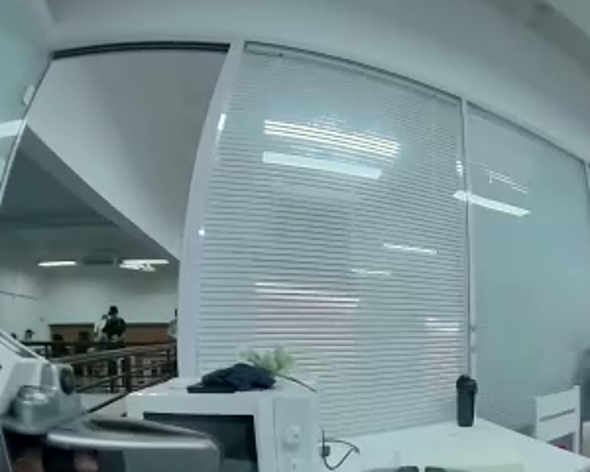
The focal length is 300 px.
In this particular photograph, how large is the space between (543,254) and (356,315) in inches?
43.55

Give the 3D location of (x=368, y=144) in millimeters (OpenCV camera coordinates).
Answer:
(289, -396, 1284)

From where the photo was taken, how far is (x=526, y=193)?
1.31 m

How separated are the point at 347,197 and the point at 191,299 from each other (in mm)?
666

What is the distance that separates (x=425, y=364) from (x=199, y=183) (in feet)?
3.57

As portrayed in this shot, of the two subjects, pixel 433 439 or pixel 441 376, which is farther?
pixel 441 376

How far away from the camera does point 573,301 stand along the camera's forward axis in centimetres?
115.1

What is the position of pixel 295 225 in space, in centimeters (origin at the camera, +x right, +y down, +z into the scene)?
(0.3, -3.9, 115.1)

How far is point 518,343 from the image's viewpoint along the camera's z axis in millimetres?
1058

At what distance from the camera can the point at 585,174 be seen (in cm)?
144.3

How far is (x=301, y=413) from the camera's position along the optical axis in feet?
1.89

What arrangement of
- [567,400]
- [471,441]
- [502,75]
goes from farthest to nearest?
[502,75] > [567,400] > [471,441]

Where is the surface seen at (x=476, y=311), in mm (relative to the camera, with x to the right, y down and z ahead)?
(768, 302, 1090)

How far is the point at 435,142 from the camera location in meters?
1.33

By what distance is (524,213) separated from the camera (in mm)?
1272

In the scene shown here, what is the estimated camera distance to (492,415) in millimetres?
948

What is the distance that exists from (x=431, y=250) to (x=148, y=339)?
1192mm

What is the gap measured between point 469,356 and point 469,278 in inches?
14.10

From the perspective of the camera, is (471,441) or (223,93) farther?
(223,93)

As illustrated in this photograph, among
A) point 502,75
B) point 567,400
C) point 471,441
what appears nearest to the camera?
point 471,441

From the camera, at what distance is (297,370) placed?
38.99 inches

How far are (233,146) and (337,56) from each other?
0.63m
